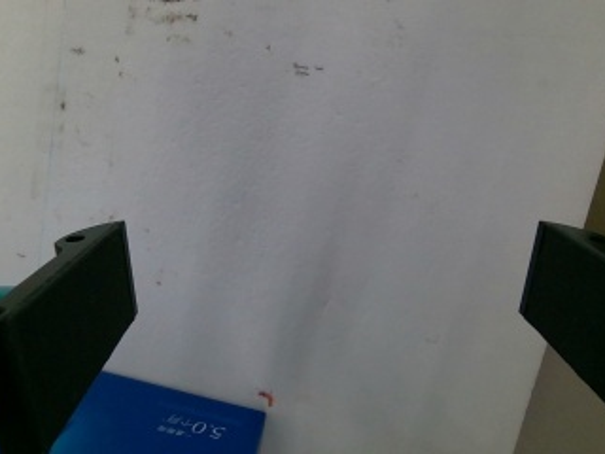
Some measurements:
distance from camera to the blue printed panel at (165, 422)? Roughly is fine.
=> 22 cm
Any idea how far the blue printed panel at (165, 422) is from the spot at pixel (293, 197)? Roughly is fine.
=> 14 cm
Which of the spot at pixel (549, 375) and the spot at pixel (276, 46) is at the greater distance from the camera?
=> the spot at pixel (549, 375)
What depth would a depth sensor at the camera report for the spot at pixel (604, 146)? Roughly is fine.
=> 22 cm
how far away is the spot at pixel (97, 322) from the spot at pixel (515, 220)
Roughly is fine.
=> 21 cm
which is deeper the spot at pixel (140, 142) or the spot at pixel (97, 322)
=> the spot at pixel (140, 142)
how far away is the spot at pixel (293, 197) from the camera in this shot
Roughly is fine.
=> 23 cm
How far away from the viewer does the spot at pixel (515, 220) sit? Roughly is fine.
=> 22 cm
